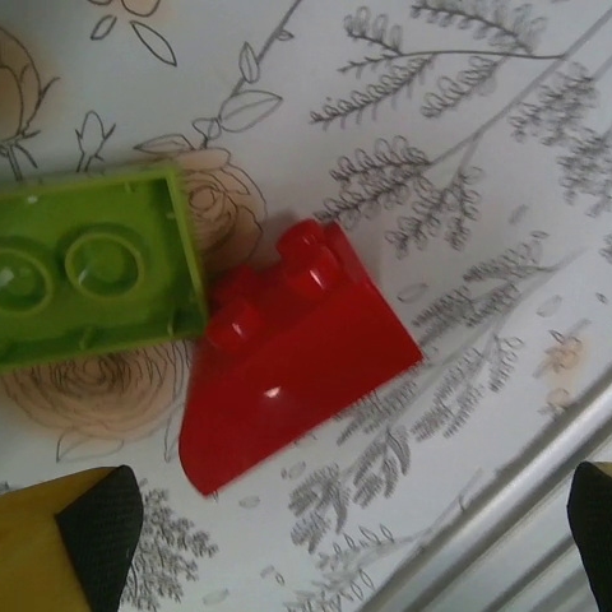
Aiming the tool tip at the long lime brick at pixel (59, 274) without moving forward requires 2.1 in to the left and 1.5 in up.
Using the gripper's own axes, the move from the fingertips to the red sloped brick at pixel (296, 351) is 0.4 in to the left, 1.2 in up and 0.0 in forward.
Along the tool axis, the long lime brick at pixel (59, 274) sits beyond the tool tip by 0.5 in.
